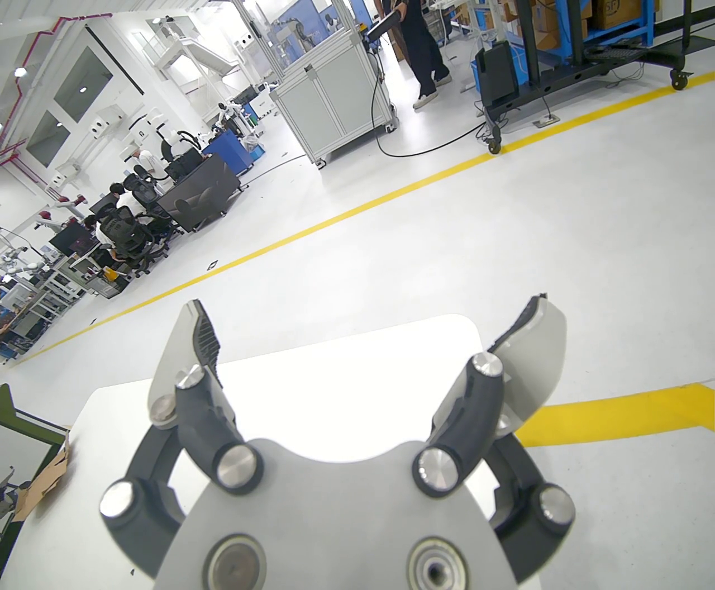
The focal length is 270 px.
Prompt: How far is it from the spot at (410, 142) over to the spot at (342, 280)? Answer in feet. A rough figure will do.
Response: approx. 5 feet

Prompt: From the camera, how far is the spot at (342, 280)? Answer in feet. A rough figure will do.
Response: approx. 5 feet

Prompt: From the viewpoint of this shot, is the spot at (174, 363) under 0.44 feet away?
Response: yep

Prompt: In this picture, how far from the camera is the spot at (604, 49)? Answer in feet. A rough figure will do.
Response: approx. 4 feet

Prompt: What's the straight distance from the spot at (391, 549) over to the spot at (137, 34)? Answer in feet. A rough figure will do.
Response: approx. 26 feet

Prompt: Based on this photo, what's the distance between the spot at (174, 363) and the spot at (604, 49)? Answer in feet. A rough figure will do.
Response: approx. 8 feet

